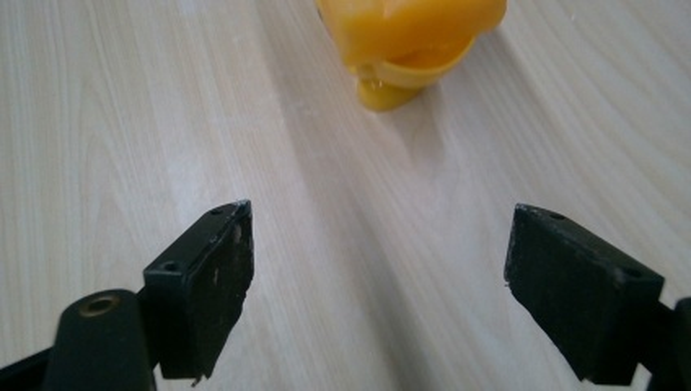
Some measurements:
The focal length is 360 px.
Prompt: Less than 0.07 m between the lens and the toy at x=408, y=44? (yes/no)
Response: no

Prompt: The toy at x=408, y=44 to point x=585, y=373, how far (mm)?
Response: 118 mm

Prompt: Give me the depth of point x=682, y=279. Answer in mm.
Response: 170 mm

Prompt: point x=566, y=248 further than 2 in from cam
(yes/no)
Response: yes

